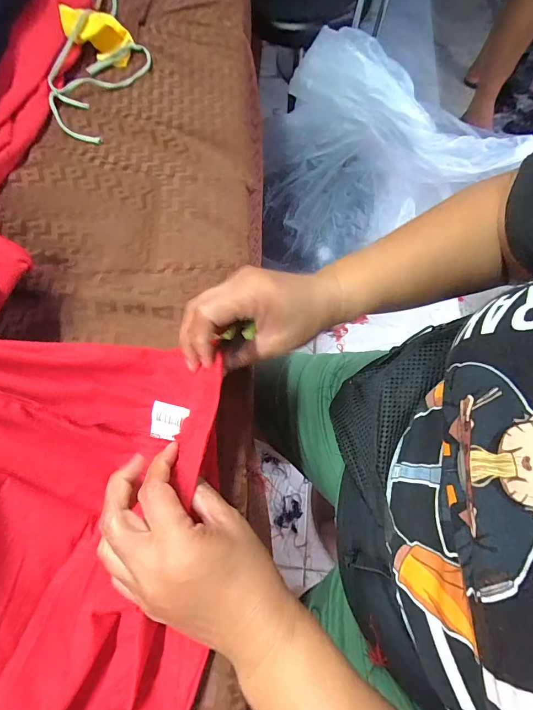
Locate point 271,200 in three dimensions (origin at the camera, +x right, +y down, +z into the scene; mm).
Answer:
(11, -375, 863)

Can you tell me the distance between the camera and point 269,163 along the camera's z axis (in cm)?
82.0

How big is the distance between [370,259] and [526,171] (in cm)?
12.3

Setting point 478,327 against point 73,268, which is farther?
point 73,268

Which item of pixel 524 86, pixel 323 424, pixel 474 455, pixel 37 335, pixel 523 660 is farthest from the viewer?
pixel 524 86

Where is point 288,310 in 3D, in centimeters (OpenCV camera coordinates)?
(1.5, -3.1, 24.5)

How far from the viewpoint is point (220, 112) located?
448 millimetres

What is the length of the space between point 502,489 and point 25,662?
287 mm

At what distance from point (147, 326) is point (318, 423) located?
24.2 centimetres

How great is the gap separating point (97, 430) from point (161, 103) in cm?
43.1

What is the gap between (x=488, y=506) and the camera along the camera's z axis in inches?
6.50

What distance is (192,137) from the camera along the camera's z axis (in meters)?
0.422

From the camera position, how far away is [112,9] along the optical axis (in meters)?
0.538

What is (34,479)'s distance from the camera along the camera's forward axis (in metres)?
0.229

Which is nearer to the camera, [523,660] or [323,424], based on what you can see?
[523,660]

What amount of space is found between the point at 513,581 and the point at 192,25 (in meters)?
0.721

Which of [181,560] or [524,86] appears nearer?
[181,560]

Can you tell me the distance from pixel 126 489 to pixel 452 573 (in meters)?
0.200

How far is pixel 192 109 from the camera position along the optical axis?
17.89 inches

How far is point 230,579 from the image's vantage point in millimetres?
191

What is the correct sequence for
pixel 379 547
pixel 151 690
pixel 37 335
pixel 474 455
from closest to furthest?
pixel 474 455 < pixel 151 690 < pixel 379 547 < pixel 37 335

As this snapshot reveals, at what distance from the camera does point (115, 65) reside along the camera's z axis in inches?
19.34

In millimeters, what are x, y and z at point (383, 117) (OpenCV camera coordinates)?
(239, -484, 730)
